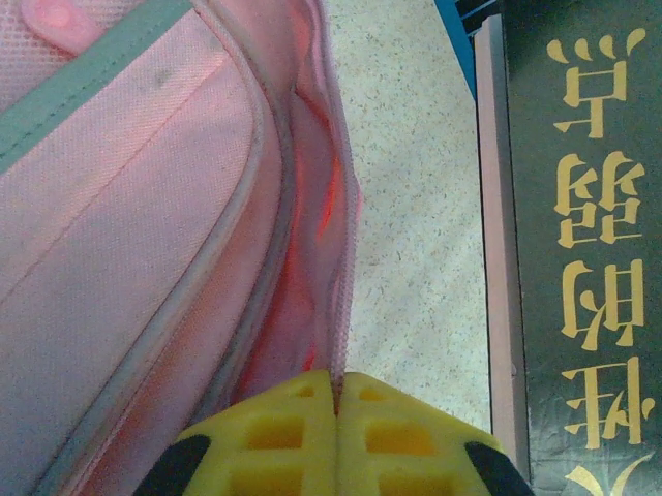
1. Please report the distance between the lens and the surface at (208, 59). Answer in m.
~0.169 m
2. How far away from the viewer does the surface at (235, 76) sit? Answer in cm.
~17.5 cm
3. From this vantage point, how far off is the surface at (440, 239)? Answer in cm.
~34.8 cm
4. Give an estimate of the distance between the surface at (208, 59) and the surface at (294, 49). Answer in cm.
~3.8 cm
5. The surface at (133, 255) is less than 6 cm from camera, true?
No
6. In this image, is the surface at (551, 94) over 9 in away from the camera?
No
